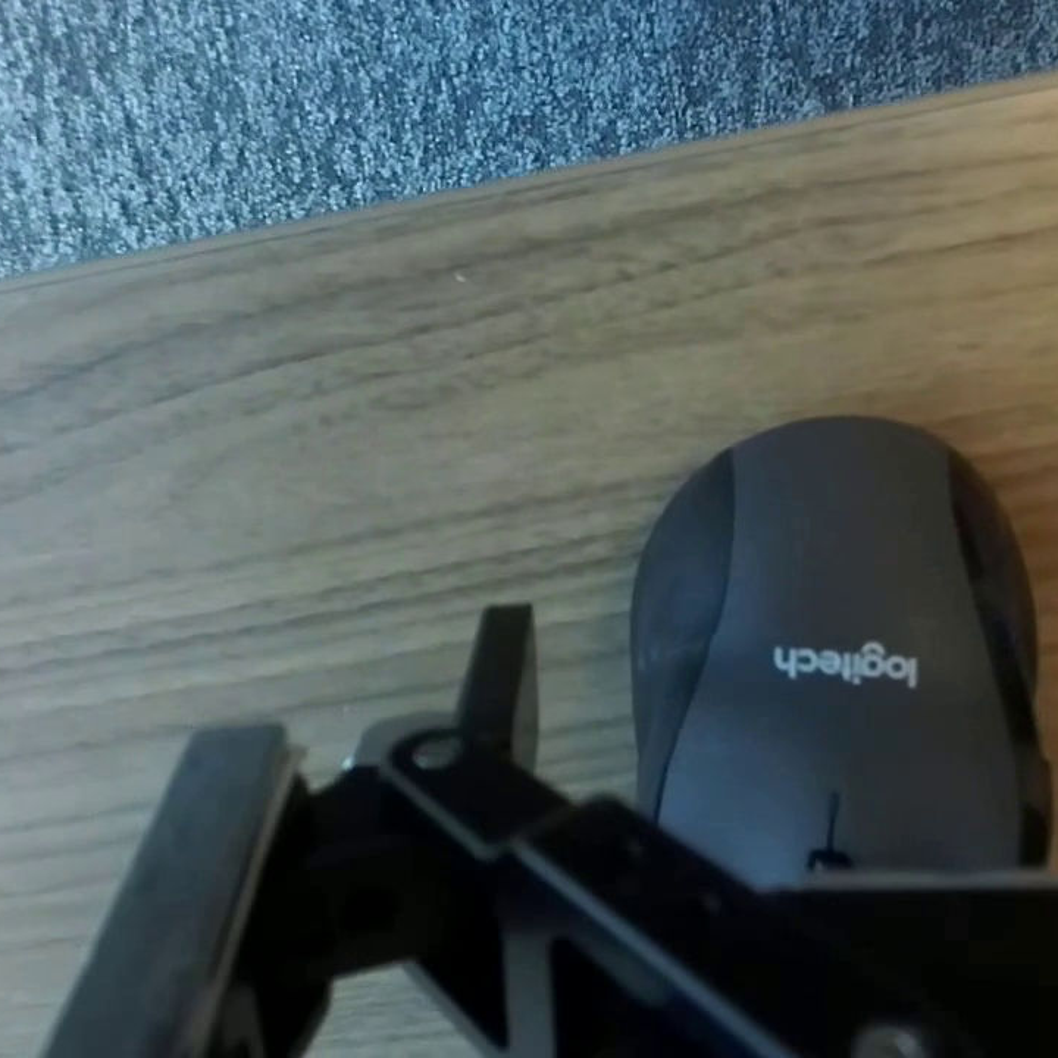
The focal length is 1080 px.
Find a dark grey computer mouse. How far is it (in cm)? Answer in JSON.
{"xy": [832, 592], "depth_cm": 15.8}
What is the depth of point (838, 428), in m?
0.17
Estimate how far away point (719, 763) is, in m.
0.16
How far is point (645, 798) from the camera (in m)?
0.16
